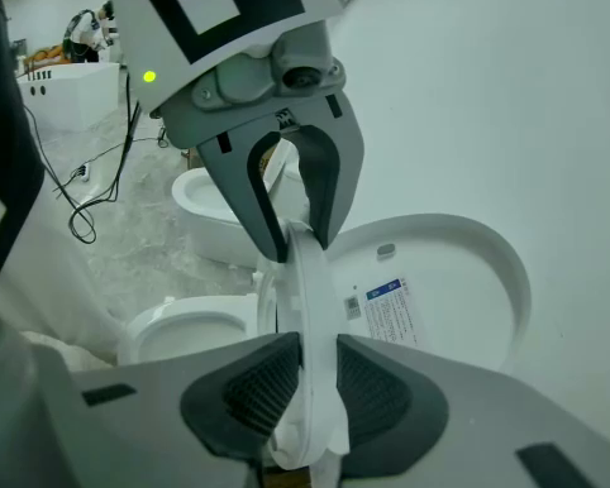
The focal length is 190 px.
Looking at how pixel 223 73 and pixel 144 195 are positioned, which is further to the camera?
pixel 144 195

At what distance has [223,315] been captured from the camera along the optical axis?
1.899ft

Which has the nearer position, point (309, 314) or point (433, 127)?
point (309, 314)

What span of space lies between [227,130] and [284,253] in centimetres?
8.8

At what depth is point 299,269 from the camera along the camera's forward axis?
0.131 m

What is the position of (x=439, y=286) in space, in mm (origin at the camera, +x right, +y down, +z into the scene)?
(222, 72, 270)

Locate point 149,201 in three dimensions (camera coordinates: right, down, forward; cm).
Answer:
(-104.4, -27.7, 108.7)

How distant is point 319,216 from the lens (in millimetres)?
135

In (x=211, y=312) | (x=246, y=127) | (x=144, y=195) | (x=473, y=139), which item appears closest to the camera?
(x=246, y=127)

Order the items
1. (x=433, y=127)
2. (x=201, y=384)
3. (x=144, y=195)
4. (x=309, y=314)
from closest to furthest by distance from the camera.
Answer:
(x=201, y=384) → (x=309, y=314) → (x=433, y=127) → (x=144, y=195)

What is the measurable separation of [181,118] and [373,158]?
2.233 feet

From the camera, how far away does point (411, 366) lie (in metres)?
0.059

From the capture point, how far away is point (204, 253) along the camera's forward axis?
1006 millimetres

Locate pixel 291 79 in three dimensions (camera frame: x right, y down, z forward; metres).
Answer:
(-0.008, -0.078, 0.074)

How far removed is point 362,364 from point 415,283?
0.285m

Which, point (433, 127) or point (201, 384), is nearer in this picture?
point (201, 384)

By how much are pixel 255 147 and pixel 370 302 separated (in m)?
0.362

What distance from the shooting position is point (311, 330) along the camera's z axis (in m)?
0.111

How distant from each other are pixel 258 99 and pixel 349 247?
37.3cm

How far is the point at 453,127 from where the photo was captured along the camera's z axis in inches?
13.38

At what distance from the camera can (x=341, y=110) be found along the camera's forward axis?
101 millimetres

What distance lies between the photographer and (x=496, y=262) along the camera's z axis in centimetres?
20.3

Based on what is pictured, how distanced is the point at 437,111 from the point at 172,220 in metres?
1.405
